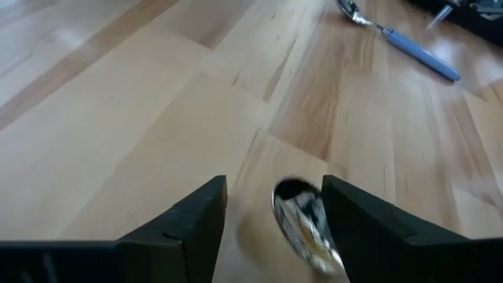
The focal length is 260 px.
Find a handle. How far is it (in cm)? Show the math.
Location: (398, 40)
Opposite edges: (382, 30), (460, 78)
Size in the image = √((460 − 382)² + (78 − 30)²) = 92 px
Real size ≈ 9.3 cm
Distance = focal length × real size ÷ size in the image = 260 × 9.3 ÷ 92 = 26.3 cm
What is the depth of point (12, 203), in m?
0.086
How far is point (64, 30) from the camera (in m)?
0.135
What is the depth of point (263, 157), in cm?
13.1
